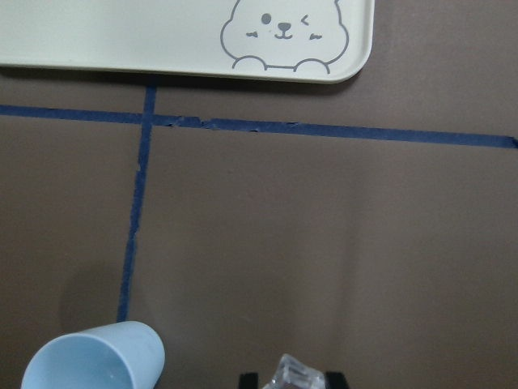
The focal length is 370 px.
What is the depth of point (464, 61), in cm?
31.3
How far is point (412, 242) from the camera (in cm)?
30.3
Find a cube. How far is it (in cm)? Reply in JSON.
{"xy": [293, 374], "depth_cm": 20.6}
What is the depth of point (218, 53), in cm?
33.5
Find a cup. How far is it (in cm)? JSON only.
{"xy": [93, 356], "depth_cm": 29.4}
